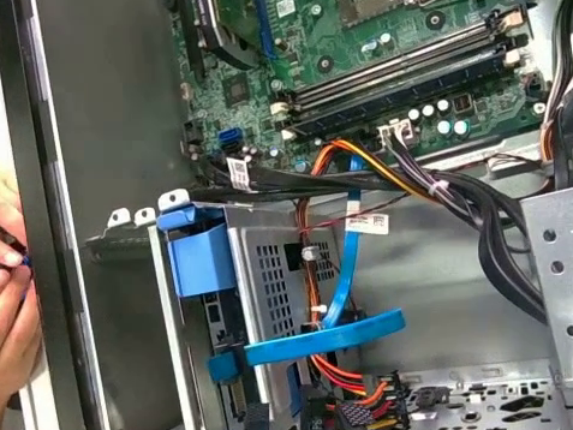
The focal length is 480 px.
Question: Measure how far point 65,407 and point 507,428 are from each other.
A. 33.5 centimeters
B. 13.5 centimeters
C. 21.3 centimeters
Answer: C.

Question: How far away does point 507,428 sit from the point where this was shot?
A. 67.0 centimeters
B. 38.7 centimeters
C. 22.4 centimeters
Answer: C.

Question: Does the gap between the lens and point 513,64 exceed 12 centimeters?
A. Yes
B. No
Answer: A.

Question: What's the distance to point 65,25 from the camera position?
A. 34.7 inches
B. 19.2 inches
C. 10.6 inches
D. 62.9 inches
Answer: C.

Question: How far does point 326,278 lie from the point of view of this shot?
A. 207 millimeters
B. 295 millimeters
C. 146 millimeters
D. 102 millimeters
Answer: B.

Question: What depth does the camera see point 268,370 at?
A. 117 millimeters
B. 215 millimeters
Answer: B.

